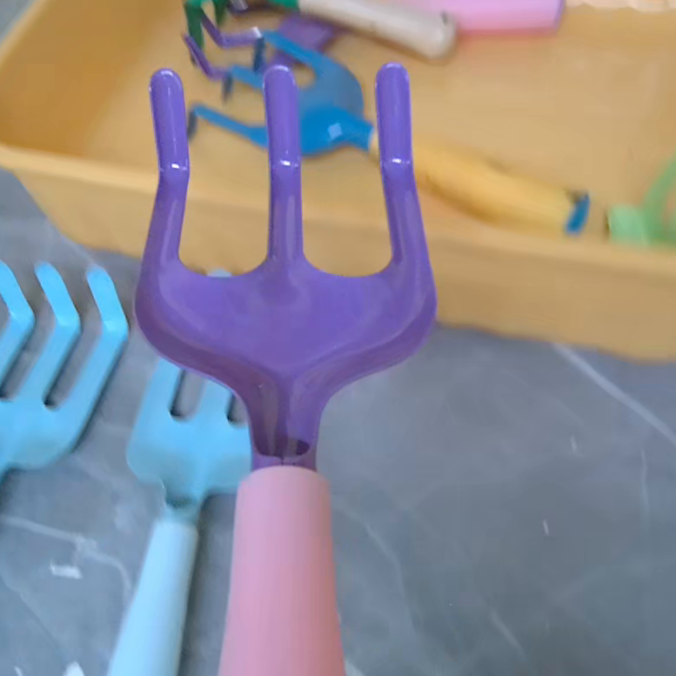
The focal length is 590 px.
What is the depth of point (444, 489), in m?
0.228
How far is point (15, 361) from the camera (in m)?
0.293
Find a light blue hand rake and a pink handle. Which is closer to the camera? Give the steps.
Light blue hand rake: pixel (9, 434), depth: about 26.9 cm
Pink handle: pixel (496, 7), depth: about 32.3 cm
Compare the depths: 26.9 < 32.3
Answer: light blue hand rake
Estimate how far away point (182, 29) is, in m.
0.367
